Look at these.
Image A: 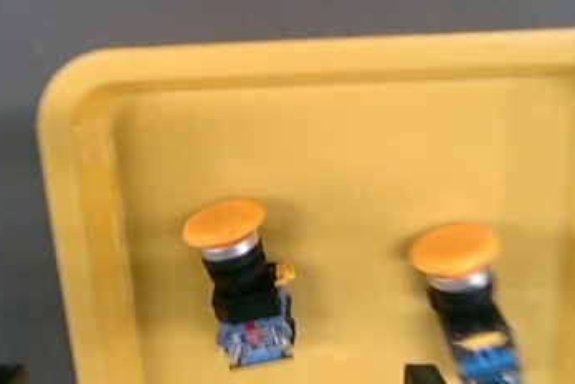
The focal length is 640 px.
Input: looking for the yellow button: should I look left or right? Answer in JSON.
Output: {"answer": "right"}
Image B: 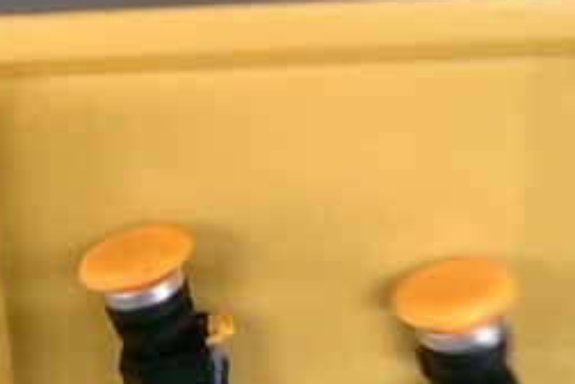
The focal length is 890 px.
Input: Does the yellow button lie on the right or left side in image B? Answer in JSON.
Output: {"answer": "right"}
